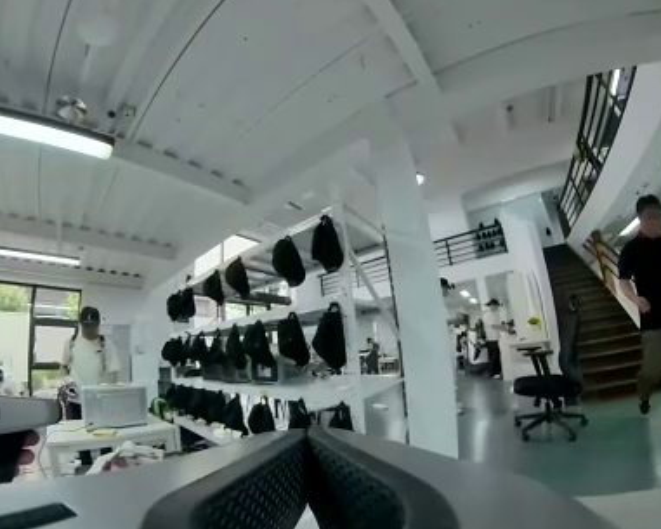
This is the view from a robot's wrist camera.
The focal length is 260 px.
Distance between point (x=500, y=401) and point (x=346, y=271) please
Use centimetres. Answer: 312
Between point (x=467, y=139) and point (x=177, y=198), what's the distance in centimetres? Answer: 621
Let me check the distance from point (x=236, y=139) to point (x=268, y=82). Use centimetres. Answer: 59
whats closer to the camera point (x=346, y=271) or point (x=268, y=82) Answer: point (x=346, y=271)
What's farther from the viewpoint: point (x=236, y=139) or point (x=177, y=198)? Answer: point (x=177, y=198)
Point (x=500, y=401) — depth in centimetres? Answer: 274
